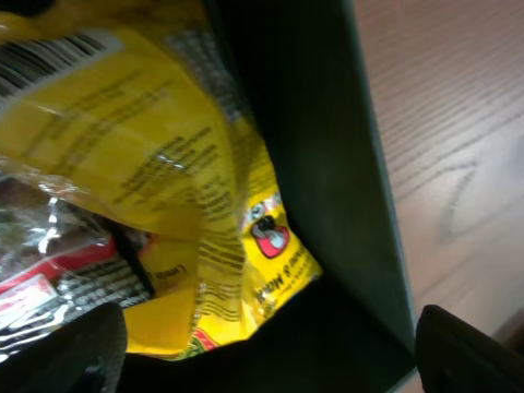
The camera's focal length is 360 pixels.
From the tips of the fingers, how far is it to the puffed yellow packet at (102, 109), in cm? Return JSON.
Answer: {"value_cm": 6.9}
